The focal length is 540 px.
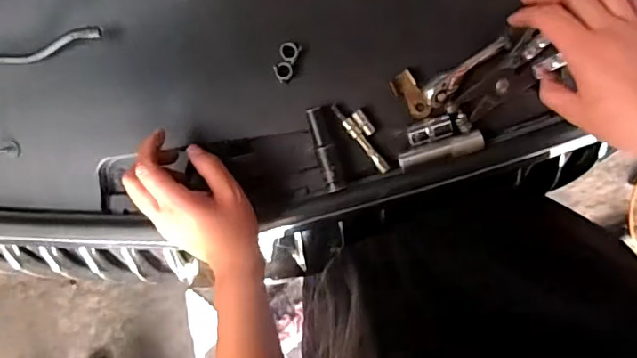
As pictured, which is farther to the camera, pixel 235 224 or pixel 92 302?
pixel 92 302

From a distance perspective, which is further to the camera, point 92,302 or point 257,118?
point 92,302

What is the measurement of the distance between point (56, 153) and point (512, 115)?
17.53 inches

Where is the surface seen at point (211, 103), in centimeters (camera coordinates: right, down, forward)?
(-10.2, -7.1, 50.8)

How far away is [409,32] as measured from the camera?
508 mm

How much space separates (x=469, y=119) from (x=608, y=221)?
1.07 m

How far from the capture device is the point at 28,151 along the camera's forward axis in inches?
21.01

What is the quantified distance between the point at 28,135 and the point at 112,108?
0.307 ft

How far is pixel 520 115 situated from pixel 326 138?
0.18m

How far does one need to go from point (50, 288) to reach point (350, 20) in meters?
1.38

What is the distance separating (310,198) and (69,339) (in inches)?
51.09

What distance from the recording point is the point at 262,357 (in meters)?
0.46

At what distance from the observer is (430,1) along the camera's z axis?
1.639ft

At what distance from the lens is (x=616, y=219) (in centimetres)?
135.6

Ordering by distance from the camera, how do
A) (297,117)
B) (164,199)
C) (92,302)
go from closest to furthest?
(164,199) < (297,117) < (92,302)

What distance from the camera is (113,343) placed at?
1.51 m

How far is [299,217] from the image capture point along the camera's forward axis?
51.4 cm

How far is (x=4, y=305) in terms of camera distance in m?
1.54

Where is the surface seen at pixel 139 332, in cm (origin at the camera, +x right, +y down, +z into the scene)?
(-51.3, 43.9, 153.4)

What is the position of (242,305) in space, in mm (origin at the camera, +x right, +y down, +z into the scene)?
(-66, 109, 462)

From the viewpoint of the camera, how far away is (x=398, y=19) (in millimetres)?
506

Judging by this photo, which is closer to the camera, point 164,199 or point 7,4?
point 164,199

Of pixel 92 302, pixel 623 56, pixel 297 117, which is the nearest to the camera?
pixel 623 56
